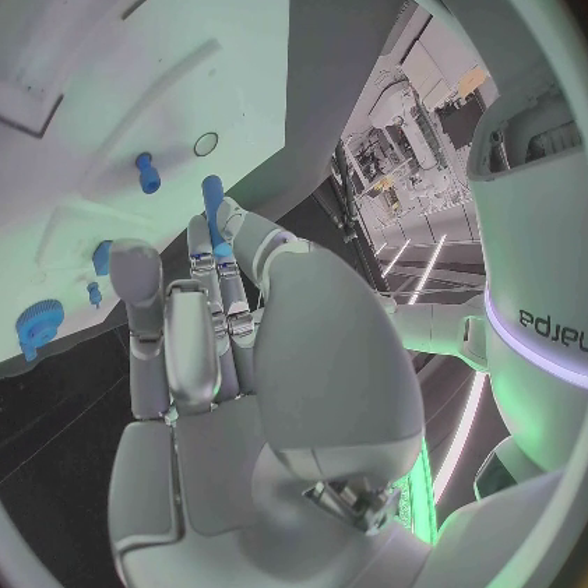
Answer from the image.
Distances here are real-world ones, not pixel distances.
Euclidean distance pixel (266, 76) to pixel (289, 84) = 0.035 metres
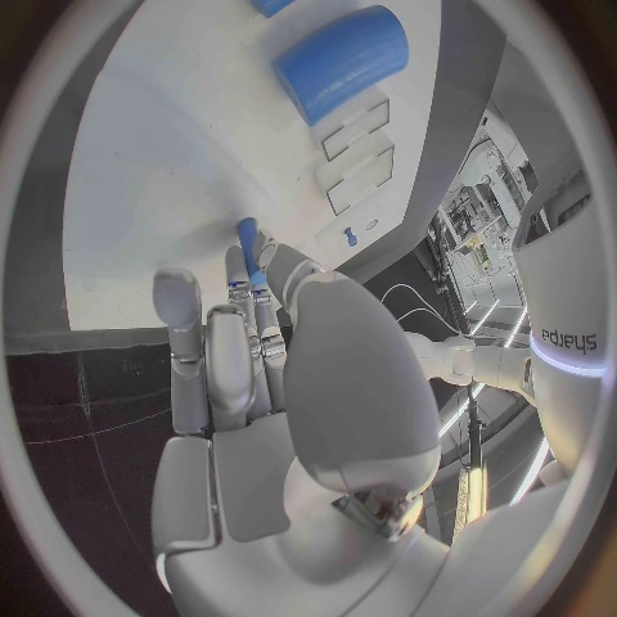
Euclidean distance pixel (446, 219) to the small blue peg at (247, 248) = 3.281 metres
